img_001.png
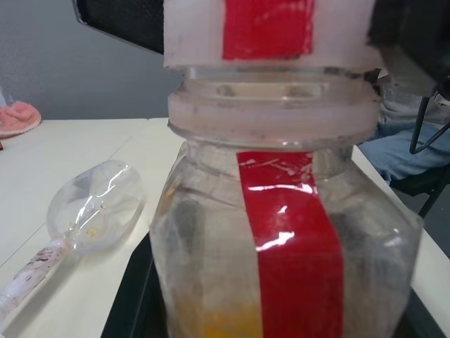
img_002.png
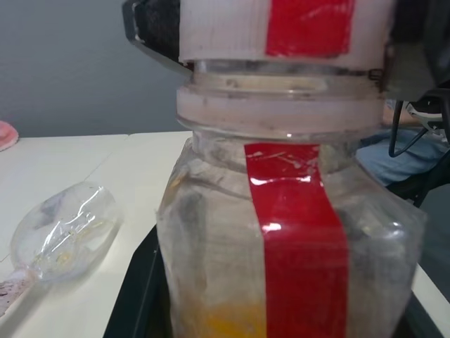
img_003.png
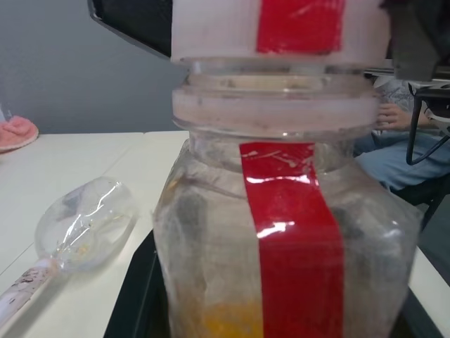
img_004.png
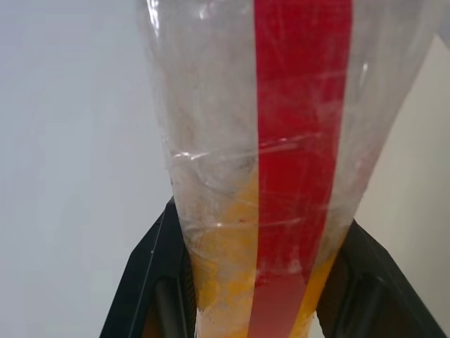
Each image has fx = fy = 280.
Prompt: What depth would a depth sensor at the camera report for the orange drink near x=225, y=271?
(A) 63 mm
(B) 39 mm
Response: (A) 63 mm

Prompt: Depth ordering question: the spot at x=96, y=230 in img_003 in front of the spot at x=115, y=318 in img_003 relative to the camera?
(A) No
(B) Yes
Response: (A) No

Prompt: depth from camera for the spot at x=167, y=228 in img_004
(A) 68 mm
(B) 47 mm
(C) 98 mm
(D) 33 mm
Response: (A) 68 mm

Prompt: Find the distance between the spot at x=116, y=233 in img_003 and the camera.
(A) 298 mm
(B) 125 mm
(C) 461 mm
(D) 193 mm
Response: (A) 298 mm

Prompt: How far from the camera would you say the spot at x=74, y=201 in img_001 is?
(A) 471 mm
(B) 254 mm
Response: (B) 254 mm

